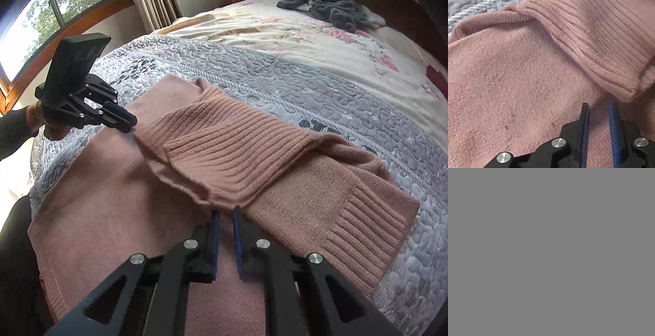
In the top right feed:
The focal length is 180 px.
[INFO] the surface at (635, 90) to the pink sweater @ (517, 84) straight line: 10.9 cm
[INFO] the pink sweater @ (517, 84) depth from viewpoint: 16.5 cm
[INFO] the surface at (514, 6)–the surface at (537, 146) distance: 15.4 cm
